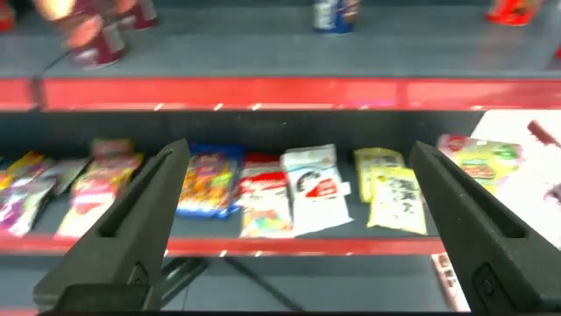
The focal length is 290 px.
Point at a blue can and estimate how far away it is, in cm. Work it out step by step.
Position in the image: (336, 12)
Edges: (314, 17), (356, 17)
Size in the image = 356 - 314 = 42 px
Physical size ≈ 6.9 cm
Distance = focal length × physical size / size in the image = 290 × 6.9 / 42 = 47.6 cm
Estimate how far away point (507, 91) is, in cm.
37.9
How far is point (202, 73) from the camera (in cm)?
38.3
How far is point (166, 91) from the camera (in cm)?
38.5
